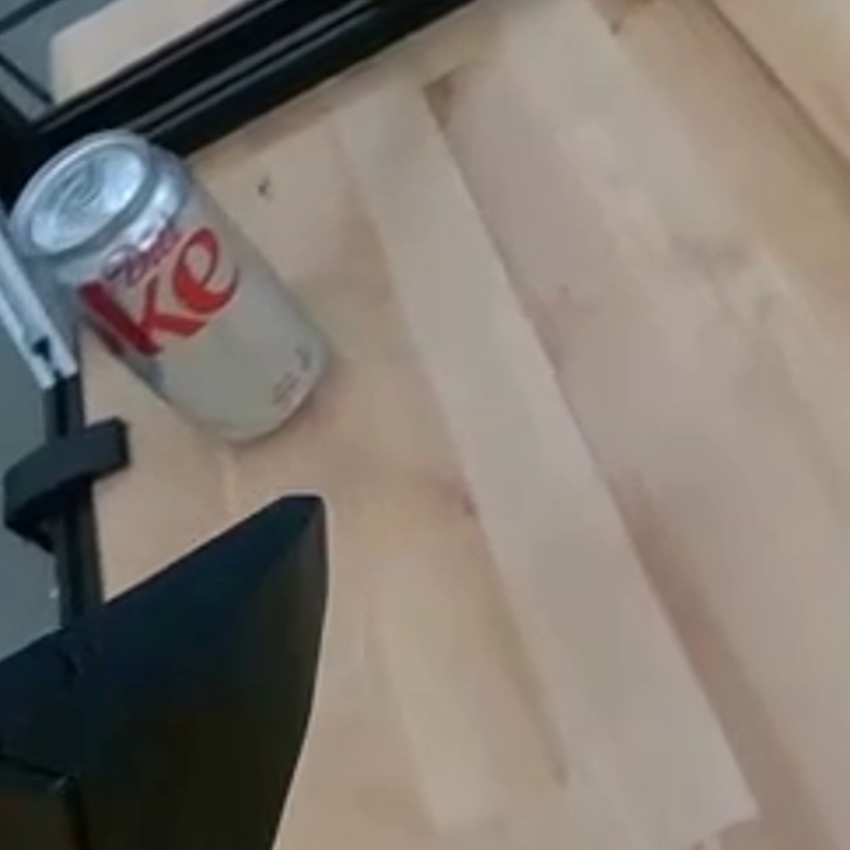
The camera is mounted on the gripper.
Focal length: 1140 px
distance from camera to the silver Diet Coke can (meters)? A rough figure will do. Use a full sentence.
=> Along the camera's viewing axis, the silver Diet Coke can is 0.40 m out.
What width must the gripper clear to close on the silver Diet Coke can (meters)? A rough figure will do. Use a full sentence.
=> To fit around the silver Diet Coke can, the fingers should spread 0.06 m.
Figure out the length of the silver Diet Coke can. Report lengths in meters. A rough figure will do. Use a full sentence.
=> Lengthwise, the silver Diet Coke can comes in at around 0.13 m.
